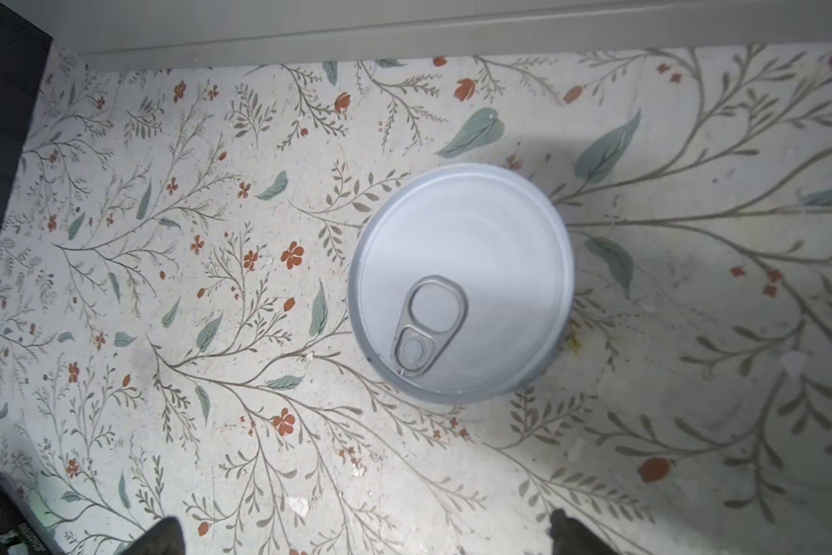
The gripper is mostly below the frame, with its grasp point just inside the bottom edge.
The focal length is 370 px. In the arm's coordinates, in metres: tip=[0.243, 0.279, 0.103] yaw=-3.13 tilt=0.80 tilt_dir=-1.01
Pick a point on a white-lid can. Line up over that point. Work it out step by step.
White-lid can: pixel (462, 272)
Where the gripper would land: (458, 477)
Gap right in the picture ≈ 0.021 m
Gap up in the picture ≈ 0.071 m
Picture right, in the arm's axes = (cos(yaw), sin(yaw)) = (cos(-3.13), sin(-3.13)) = (-1.000, -0.012)
Picture up, in the arm's axes = (-sin(yaw), cos(yaw)) = (0.012, -1.000)
Move = gap right * picture right + gap up * picture up = 0.021 * (-1.000, -0.012) + 0.071 * (0.012, -1.000) = (-0.020, -0.071) m
Target = tip + move = (0.243, 0.279) + (-0.020, -0.071) = (0.223, 0.208) m
Distance to move = sqrt((-0.020)^2 + (-0.071)^2) = 0.074 m
Lined up already (within 0.02 m)? 0.074 >= 0.02, so no
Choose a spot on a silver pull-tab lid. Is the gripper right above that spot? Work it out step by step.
Silver pull-tab lid: pixel (421, 342)
Where the gripper would land: (458, 477)
Gap right in the picture ≈ 0.005 m (as if seen from straight overhead; perspective puts the point's pixel left of the landing spot)
Gap up in the picture ≈ 0.050 m
Picture right, in the arm's axes = (cos(yaw), sin(yaw)) = (cos(-3.13), sin(-3.13)) = (-1.000, -0.012)
Picture up, in the arm's axes = (-sin(yaw), cos(yaw)) = (0.012, -1.000)
Move = gap right * picture right + gap up * picture up = 0.005 * (-1.000, -0.012) + 0.050 * (0.012, -1.000) = (-0.004, -0.050) m
Target = tip + move = (0.243, 0.279) + (-0.004, -0.050) = (0.239, 0.229) m
Distance to move = sqrt((-0.004)^2 + (-0.050)^2) = 0.050 m
Lined up (within 0.02 m)? 0.050 >= 0.02, so no
